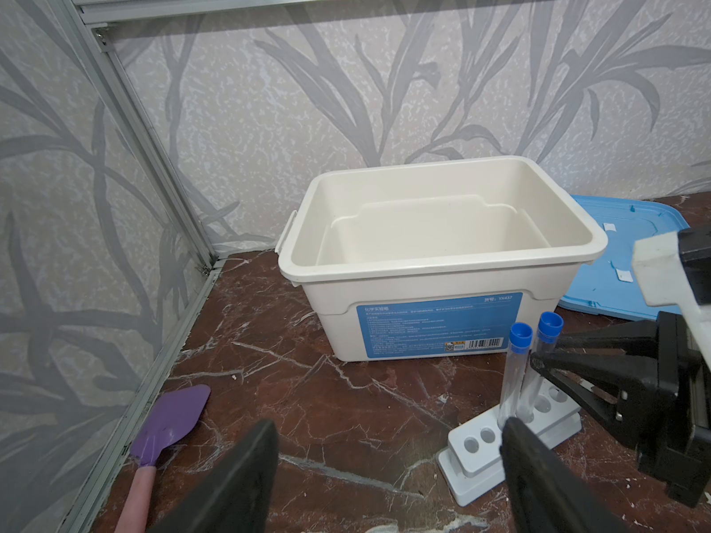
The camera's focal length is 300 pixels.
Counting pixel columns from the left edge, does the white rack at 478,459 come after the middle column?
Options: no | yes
yes
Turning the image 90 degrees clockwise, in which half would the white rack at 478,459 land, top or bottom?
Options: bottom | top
bottom
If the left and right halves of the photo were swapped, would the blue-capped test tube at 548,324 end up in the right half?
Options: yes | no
no
